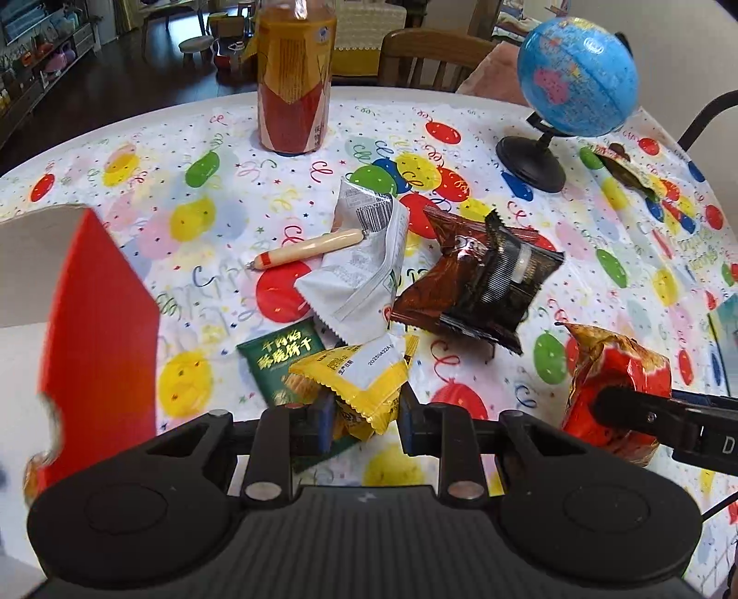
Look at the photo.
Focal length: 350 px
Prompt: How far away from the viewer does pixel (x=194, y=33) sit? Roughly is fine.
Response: I'd estimate 215 centimeters.

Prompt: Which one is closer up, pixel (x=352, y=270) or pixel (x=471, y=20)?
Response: Pixel (x=352, y=270) is closer to the camera.

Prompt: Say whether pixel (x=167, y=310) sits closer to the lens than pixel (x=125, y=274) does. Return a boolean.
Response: False

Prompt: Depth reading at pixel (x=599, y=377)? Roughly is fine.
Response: About 15 centimeters.

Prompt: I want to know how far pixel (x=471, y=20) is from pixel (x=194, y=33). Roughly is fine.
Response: roughly 249 centimeters

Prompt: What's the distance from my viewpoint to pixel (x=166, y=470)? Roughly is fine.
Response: About 6 centimeters.

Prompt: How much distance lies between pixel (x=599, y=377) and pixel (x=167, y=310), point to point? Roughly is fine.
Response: Around 27 centimeters.

